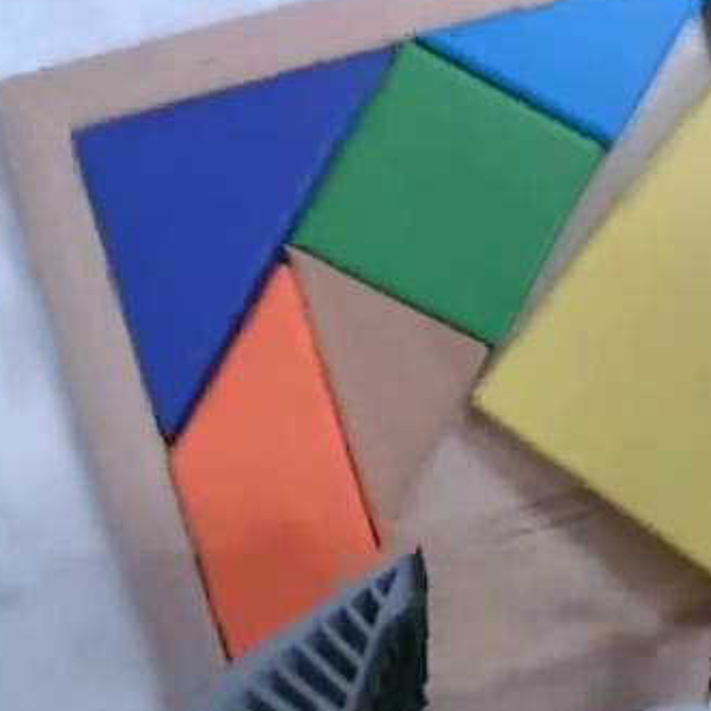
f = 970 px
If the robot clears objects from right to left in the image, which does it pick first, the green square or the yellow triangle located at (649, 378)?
the yellow triangle
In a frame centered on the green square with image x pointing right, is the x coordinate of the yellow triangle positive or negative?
positive
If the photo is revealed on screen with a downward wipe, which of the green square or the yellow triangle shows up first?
the green square
